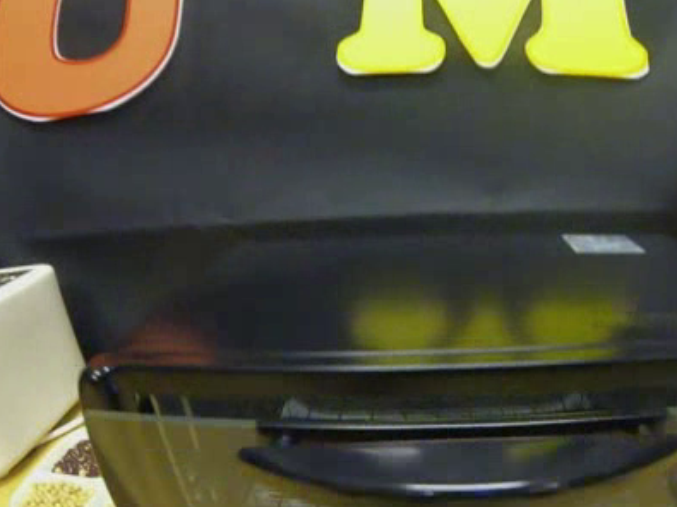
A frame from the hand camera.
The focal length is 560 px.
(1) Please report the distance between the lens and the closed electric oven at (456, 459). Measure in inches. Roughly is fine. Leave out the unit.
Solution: 6
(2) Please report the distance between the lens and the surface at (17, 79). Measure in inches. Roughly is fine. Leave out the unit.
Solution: 21
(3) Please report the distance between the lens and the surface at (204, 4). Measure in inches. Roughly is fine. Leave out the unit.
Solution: 21
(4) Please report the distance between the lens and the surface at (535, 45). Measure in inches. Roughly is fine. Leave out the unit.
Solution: 20
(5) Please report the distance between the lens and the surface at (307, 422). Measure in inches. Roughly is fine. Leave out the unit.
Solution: 7
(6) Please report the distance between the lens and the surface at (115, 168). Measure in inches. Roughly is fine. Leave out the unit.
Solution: 22
